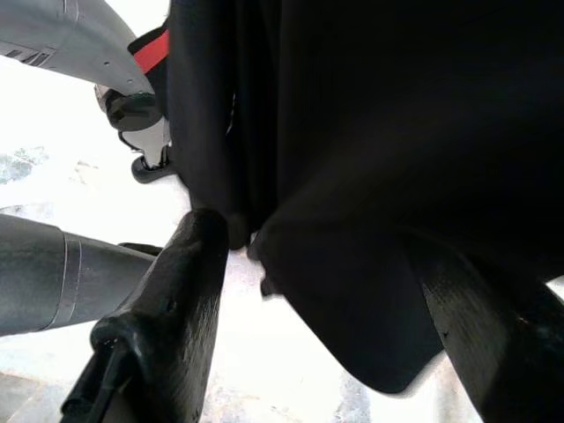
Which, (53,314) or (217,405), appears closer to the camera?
(53,314)

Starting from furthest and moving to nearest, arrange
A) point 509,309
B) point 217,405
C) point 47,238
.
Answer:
point 217,405
point 47,238
point 509,309

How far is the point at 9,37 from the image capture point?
275mm

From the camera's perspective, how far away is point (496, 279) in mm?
67

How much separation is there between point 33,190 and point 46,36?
634 mm

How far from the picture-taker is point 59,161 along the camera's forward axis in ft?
2.666

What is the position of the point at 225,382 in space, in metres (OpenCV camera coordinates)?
(-0.117, 0.352, 0.714)

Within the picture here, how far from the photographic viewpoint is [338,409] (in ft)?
2.359

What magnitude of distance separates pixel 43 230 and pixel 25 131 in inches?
28.96

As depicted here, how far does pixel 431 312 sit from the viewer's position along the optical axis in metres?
0.088

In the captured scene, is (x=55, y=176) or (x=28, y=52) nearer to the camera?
(x=28, y=52)

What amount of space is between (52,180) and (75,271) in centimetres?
65.9

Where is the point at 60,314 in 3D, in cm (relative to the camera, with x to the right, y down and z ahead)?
(-16.7, 8.0, 26.4)

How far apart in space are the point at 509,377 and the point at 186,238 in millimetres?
67

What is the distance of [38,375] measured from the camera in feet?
2.386

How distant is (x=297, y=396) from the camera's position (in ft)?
2.363

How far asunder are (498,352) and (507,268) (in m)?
0.016

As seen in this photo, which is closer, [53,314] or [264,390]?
[53,314]

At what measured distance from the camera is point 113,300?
0.304 m

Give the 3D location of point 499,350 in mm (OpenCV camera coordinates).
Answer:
(40, 26, 64)

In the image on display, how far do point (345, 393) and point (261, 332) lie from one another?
212 mm

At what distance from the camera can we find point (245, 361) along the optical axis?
2.388ft

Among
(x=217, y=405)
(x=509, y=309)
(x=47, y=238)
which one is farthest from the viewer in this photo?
(x=217, y=405)
